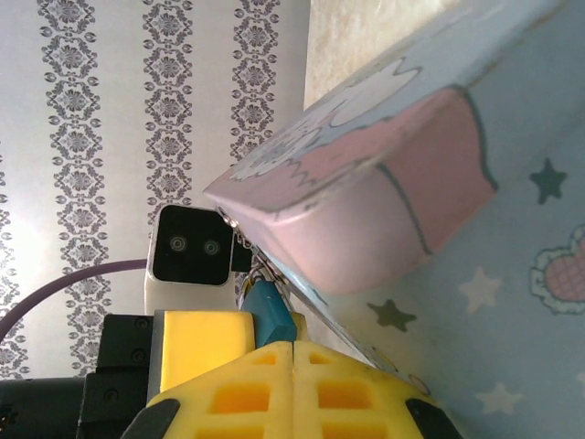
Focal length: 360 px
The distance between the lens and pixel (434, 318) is 0.06 m.
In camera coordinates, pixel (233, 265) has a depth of 0.20 m.
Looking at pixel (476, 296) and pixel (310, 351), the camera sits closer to pixel (476, 296).
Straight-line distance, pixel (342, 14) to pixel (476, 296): 0.42 m.
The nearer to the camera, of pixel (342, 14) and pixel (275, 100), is pixel (342, 14).
